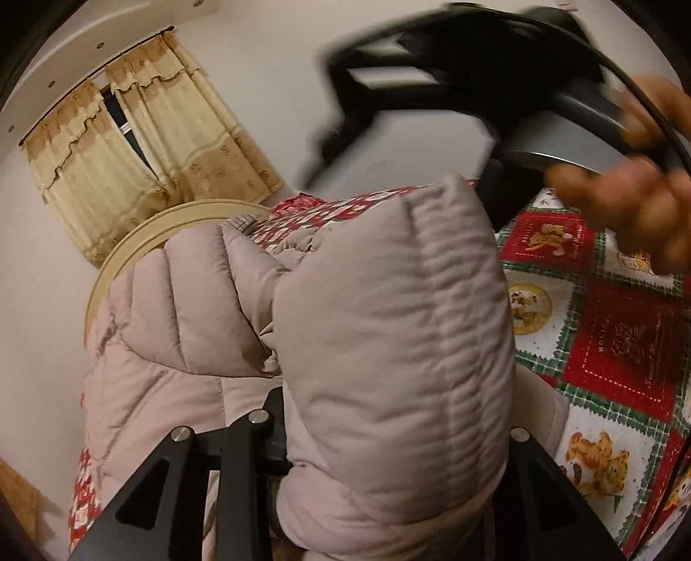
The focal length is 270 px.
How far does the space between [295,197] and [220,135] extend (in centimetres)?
71.4

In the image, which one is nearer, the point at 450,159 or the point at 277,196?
the point at 450,159

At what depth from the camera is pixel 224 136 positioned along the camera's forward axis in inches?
56.01

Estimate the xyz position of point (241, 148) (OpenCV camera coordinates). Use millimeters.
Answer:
(-732, -1026, 1517)

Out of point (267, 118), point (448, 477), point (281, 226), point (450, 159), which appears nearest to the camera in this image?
point (448, 477)

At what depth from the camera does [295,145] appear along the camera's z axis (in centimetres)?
173.2

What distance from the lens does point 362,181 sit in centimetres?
182.2

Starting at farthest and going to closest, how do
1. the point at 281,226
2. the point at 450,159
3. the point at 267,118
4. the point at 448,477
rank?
the point at 267,118
the point at 450,159
the point at 281,226
the point at 448,477

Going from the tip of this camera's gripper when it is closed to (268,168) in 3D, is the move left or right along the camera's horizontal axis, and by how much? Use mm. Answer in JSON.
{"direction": "left", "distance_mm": 554}

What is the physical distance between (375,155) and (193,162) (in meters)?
1.210

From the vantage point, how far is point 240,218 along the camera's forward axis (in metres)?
1.338

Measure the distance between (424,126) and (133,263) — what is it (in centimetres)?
189.7

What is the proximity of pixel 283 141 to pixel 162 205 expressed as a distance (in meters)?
0.976

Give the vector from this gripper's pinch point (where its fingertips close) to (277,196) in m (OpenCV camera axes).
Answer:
(-0.506, -0.760, 1.631)

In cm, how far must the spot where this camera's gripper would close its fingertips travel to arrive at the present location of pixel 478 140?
139.1

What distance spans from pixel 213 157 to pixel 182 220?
0.478 meters

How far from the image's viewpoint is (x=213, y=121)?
135.0 cm

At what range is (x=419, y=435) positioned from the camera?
4.9 cm

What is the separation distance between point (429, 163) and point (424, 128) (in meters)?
0.226

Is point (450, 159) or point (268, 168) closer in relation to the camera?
point (450, 159)

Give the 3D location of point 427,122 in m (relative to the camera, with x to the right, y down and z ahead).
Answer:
(0.419, -0.932, 1.150)

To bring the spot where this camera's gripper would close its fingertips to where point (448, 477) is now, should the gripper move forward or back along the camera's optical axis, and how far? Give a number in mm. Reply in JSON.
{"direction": "back", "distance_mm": 82}

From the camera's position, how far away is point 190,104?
1228 millimetres

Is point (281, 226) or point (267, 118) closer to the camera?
point (281, 226)

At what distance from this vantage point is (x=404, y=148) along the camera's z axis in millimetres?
1384

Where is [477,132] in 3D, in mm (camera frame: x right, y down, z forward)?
(637, -817, 1012)

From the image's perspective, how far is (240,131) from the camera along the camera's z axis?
1466 mm
